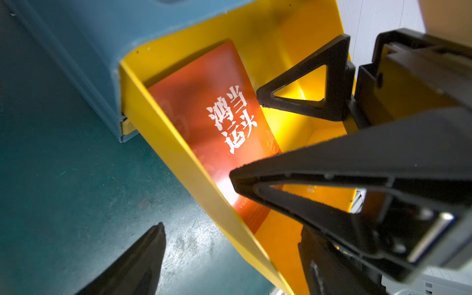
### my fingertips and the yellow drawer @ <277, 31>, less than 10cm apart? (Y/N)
N.

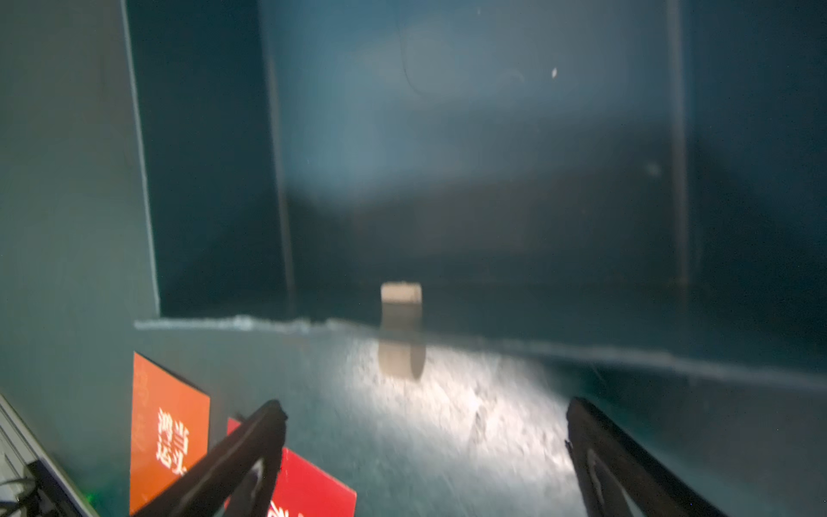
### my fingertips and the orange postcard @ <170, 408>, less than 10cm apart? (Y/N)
N.

